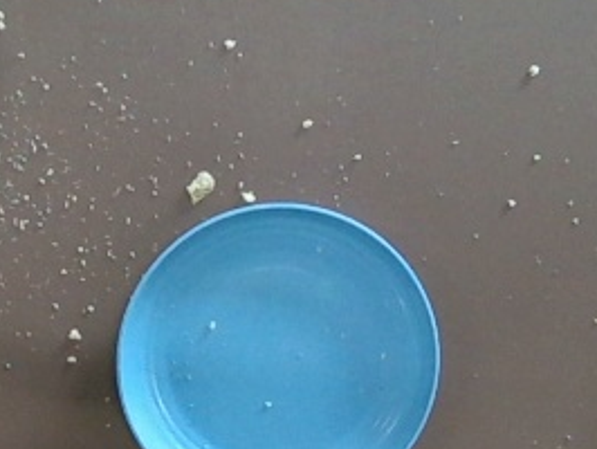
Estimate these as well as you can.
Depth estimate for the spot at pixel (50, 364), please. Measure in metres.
0.534 m
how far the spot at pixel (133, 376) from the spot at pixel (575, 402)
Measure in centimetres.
28.6 cm
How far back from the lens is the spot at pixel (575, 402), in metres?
0.579 m
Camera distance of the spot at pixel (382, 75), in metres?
0.549 m
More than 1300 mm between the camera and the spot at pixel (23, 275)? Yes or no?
no
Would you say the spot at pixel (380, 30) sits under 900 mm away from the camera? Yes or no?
yes
